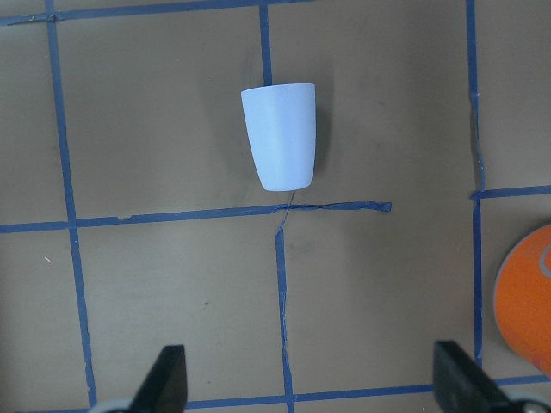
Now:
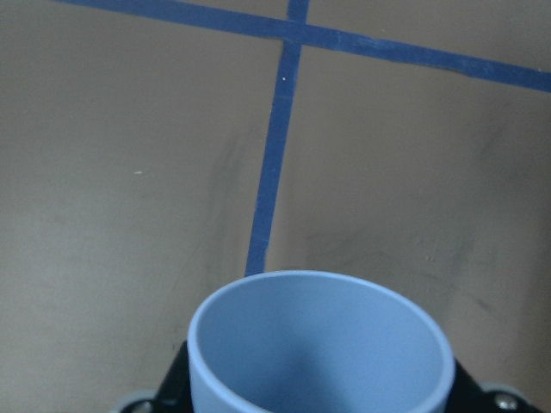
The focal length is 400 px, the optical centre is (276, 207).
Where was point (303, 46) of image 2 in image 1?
[267, 5]
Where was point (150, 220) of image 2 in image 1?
[219, 97]
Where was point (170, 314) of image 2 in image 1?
[236, 139]
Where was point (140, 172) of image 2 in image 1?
[211, 77]
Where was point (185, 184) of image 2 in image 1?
[231, 78]
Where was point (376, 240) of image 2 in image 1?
[321, 84]
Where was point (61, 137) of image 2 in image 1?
[175, 69]
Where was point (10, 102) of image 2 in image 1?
[152, 60]
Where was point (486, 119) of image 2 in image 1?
[357, 16]
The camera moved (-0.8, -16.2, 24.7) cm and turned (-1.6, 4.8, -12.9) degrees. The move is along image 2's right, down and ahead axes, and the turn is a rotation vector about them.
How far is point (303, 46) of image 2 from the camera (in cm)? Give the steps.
Same point in image 1: (267, 5)
Lens distortion: small
Corrected for the turn = (267, 5) rotated by (1.6, -4.8, 12.9) degrees = (281, -10)
Shift in y = -10 − 46 = -56 px
Pixels from centre = -10 − 207 = -217 px
Depth = (focal length × move down − pixels from centre × move ahead) / shift = (400 × (-16.2) − (-217) × 24.7) / (-56) = (-6480 − (-5359.9)) / (-56) = -1120.1 / (-56) = 20.0 cm
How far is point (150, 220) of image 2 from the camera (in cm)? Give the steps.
Same point in image 1: (219, 97)
Lens distortion: small
Corrected for the turn = (219, 97) rotated by (1.6, -4.8, 12.9) degrees = (212, 69)
Shift in y = 69 − 220 = -151 px
Pixels from centre = 69 − 207 = -138 px
Depth = (focal length × move down − pixels from centre × move ahead) / shift = (400 × (-16.2) − (-138) × 24.7) / (-151) = (-6480 − (-3408.6)) / (-151) = -3071.4 / (-151) = 20.3 cm
